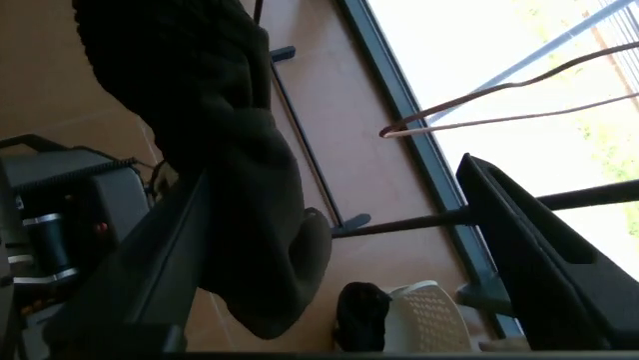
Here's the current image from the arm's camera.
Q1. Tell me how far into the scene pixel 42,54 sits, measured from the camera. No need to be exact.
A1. 1.08 meters

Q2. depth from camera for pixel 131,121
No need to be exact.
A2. 1.12 meters

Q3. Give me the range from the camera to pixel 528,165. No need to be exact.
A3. 1.25 meters

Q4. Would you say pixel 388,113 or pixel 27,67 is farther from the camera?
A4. Pixel 388,113

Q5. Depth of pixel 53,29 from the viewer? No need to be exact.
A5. 1.11 meters

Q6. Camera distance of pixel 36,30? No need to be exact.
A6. 1.09 meters

